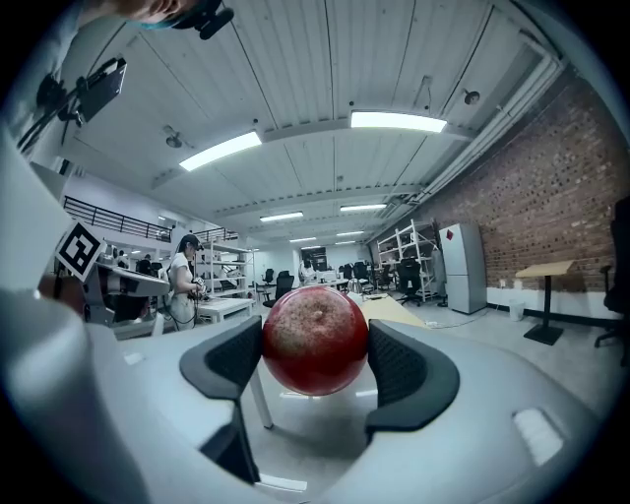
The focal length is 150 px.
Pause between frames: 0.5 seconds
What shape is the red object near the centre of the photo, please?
Round, like a ball
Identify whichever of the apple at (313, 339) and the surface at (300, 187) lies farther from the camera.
the surface at (300, 187)
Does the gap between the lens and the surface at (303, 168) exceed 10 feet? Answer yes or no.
no
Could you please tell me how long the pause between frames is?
The pause between frames is 0.5 seconds.
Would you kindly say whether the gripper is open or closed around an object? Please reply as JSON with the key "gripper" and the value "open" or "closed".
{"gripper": "closed"}
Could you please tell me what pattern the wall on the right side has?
A brick pattern
